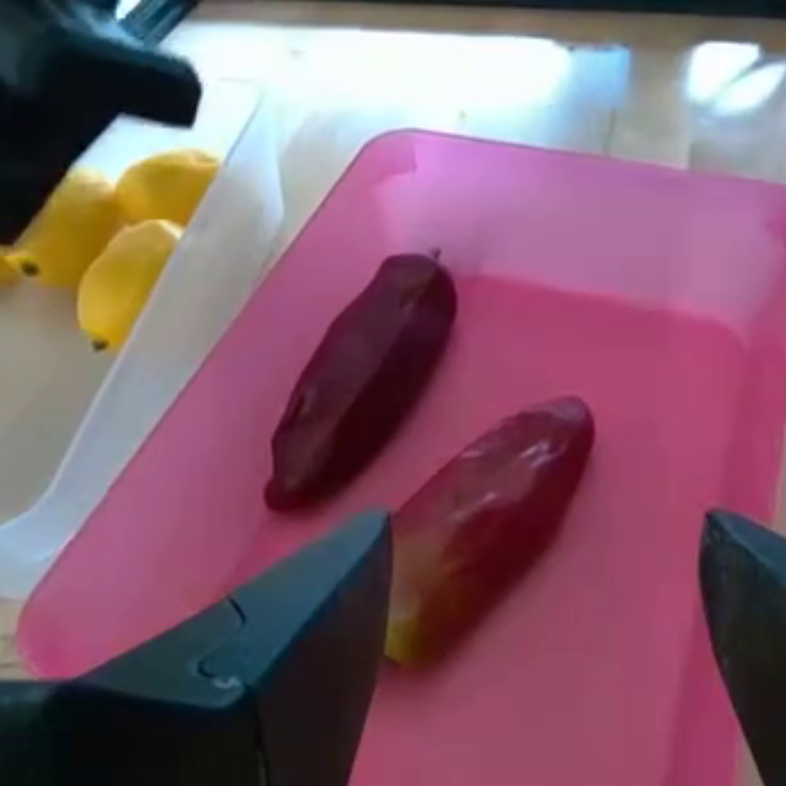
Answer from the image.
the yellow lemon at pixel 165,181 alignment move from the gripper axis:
left by 16.1 centimeters, up by 4.2 centimeters
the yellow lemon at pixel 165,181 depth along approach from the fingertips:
27.3 centimeters
